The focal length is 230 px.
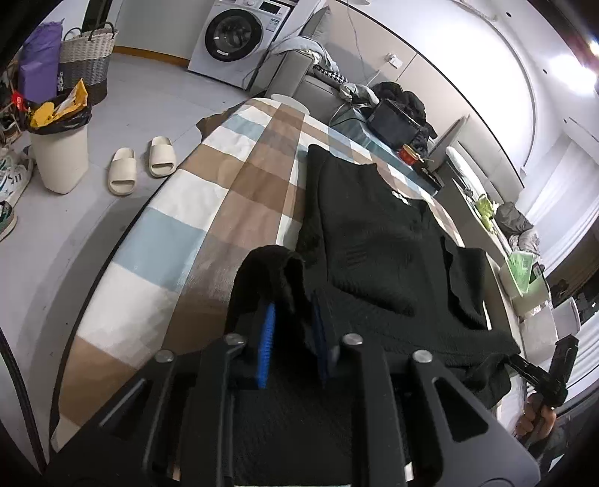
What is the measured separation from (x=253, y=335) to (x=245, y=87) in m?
2.280

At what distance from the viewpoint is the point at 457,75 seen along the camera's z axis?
1851 mm

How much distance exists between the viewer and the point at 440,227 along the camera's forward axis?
53.8 centimetres

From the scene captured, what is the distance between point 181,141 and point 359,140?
0.982 metres

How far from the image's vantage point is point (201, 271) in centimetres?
19.1

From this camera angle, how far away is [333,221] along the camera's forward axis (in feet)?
0.934

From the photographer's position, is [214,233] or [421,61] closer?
[214,233]

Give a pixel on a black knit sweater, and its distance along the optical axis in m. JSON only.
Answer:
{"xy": [378, 240], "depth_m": 0.313}

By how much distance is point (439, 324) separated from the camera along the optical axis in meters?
0.285

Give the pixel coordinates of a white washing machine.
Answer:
[236, 38]

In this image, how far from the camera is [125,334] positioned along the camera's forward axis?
0.413ft

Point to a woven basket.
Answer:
(88, 53)

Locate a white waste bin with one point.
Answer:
(60, 157)

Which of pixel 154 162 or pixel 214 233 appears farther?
pixel 154 162

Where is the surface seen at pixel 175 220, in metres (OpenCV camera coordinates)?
(-0.115, -0.015, 0.206)

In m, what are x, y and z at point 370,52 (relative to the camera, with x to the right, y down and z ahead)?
(0.890, -2.094, 1.912)

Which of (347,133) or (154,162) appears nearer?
(154,162)

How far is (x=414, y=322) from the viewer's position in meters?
0.252

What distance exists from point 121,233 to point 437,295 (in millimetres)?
897

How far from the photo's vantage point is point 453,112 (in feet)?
7.432

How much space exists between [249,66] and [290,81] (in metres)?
0.482
